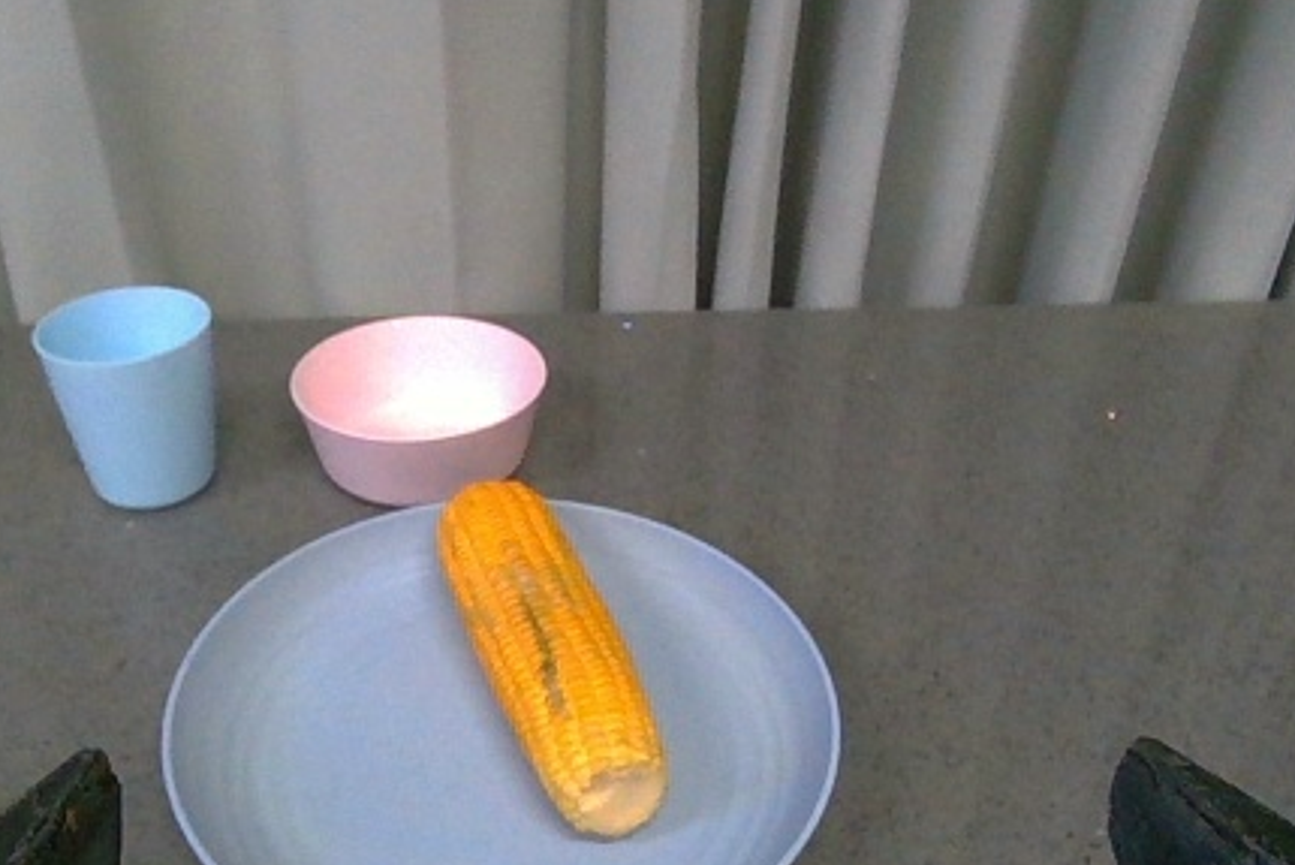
Question: How far should the jaws open to grab the light blue cup at pixel (134, 387)?
Answer: Close to 6.4 centimetres.

Question: Please report the distance between the lens and the light blue cup at pixel (134, 387).
Answer: 50.2 centimetres or so.

Question: wondering how long the light blue cup at pixel (134, 387) is
Answer: close to 10.2 centimetres

